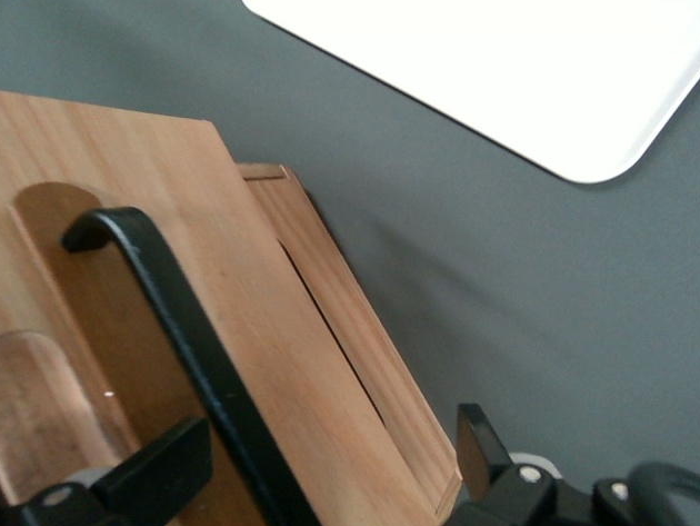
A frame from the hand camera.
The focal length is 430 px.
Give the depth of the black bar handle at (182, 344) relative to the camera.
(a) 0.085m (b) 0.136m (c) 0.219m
b
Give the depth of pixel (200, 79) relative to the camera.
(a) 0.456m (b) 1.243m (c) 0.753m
a
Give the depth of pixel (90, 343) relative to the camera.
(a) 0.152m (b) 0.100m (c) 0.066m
a
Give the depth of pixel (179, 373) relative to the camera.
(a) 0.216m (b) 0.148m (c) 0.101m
b
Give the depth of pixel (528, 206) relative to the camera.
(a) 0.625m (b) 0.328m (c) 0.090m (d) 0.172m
b
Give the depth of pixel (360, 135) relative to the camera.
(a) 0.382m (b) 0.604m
a
